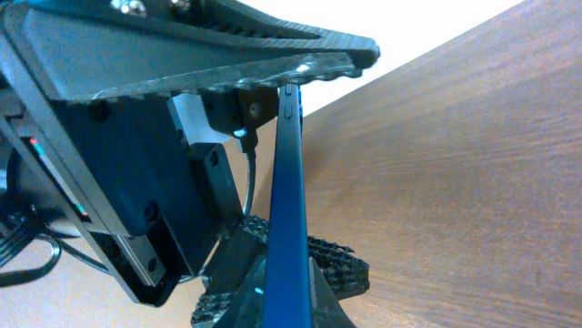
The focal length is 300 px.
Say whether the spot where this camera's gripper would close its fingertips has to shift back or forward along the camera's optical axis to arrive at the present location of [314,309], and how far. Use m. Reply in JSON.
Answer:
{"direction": "back", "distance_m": 0.033}

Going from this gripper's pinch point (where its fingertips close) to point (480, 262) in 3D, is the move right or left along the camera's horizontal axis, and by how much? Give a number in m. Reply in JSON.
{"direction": "right", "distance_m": 0.178}

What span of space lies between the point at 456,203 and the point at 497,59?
0.668 feet

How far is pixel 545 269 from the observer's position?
0.750 feet

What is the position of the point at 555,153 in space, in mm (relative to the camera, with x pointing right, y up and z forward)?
(242, 9, 265)

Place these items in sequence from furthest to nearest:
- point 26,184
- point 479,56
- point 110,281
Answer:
point 110,281
point 479,56
point 26,184

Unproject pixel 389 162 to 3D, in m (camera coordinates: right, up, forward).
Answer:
(0.156, 0.001, 0.455)

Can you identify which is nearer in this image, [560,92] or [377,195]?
[560,92]

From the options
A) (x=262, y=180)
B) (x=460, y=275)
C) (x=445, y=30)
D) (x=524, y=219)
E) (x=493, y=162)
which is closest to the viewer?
(x=524, y=219)

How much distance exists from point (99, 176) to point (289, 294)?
6.5 cm

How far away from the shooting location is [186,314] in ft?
2.539

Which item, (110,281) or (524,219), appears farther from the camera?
(110,281)

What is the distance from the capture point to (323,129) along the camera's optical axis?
0.734 m

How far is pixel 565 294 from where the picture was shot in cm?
21.2

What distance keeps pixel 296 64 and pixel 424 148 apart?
0.384m

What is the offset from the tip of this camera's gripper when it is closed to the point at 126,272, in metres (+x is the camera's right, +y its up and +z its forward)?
(-0.066, -0.010, 0.025)

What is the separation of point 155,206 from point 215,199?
0.131 ft

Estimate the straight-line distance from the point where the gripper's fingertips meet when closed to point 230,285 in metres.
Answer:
0.057

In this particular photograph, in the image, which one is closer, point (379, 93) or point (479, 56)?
point (479, 56)

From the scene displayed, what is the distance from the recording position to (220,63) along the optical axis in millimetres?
70

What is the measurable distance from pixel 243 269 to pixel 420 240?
0.856 feet

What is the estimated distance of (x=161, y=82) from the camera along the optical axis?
7.1cm

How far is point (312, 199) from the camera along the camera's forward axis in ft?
1.974

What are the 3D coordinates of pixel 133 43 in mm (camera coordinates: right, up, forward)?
(-35, 27, 66)

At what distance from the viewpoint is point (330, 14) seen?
53.4 centimetres

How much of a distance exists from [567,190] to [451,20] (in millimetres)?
323

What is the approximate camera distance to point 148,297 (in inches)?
5.09
